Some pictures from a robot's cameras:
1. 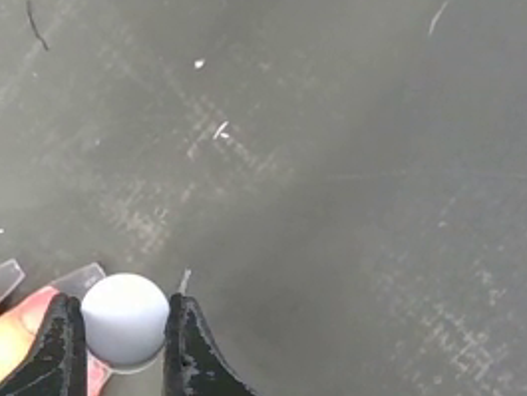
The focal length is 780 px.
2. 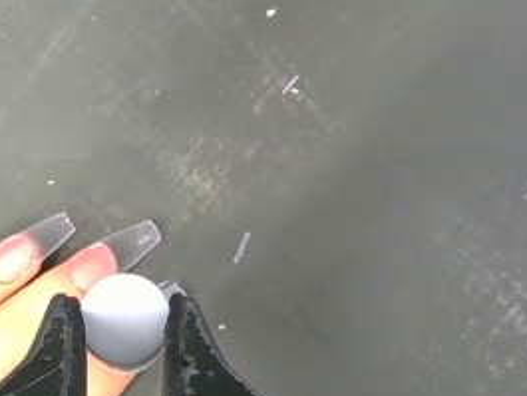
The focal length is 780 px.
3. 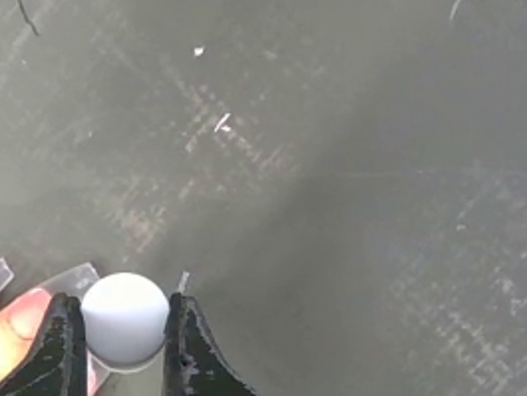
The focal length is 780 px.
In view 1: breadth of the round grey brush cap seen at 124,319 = 14 mm
